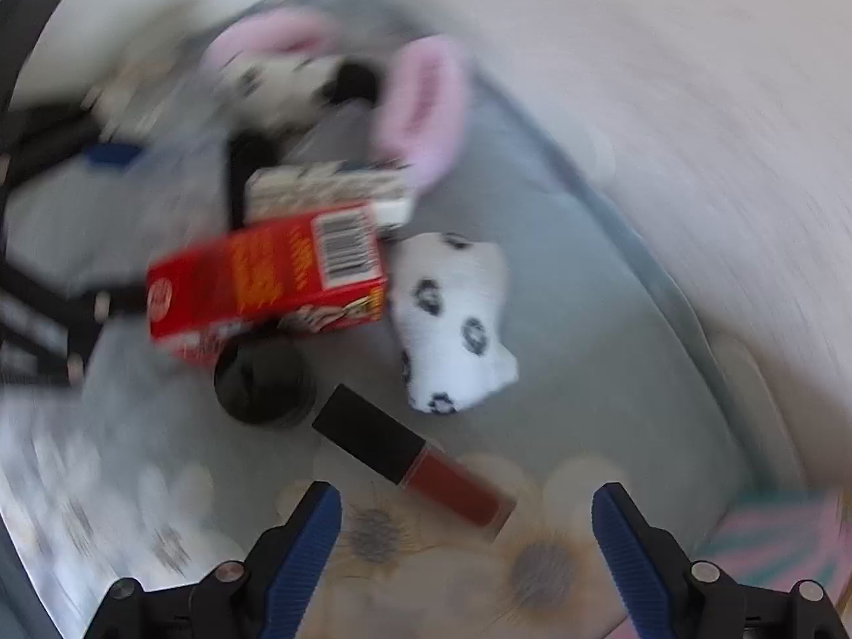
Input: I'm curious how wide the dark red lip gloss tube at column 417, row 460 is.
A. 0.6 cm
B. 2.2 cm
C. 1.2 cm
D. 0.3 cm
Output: B.
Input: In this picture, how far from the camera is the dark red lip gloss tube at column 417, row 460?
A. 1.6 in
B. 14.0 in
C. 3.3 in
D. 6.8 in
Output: D.
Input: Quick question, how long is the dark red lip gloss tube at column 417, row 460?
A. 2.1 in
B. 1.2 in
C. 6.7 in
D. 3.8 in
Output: D.
